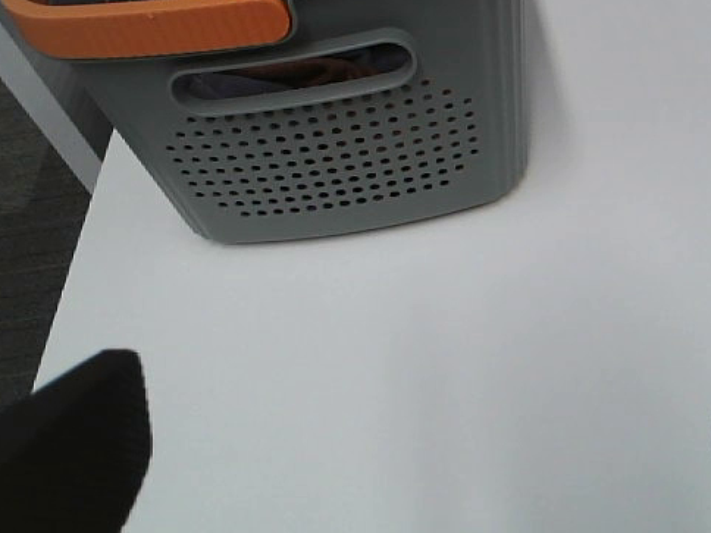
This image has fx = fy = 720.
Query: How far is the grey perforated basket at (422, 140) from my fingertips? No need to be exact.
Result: 12 in
